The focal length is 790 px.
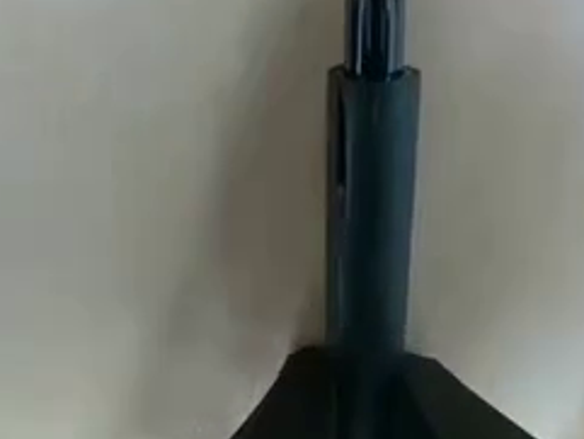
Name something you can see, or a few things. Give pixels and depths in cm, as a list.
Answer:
- black pen (369, 268): 8.9 cm

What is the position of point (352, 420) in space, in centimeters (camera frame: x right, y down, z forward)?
(0.7, 2.5, 9.6)

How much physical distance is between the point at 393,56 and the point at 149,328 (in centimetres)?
4.4

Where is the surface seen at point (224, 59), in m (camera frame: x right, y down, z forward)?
(-0.007, -0.017, 0.084)

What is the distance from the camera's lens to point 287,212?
0.092 meters

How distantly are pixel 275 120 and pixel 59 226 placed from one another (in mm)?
28

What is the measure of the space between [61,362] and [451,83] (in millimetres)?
59

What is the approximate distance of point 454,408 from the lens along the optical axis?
0.087m

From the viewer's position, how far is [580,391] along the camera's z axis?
0.321 ft

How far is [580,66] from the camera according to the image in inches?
3.20

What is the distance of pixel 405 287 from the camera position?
0.093 meters

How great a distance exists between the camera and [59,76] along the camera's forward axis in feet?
0.279

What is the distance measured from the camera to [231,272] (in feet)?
0.311

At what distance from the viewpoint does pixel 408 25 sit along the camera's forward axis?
8.2 cm

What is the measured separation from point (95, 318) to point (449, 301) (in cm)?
4.3
